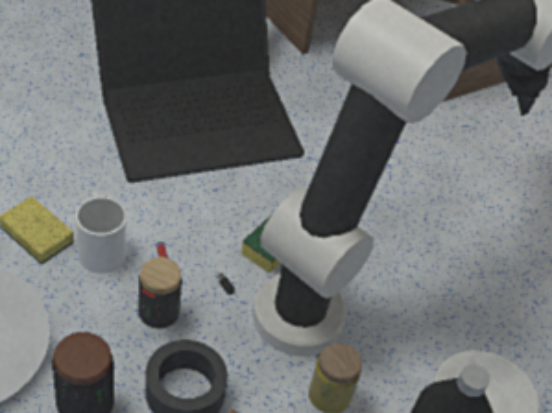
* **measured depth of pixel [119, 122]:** 1.66 m.
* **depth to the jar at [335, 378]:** 1.28 m.
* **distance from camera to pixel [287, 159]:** 1.66 m.
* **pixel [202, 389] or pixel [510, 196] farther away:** Pixel [510, 196].
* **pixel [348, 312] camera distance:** 1.46 m.
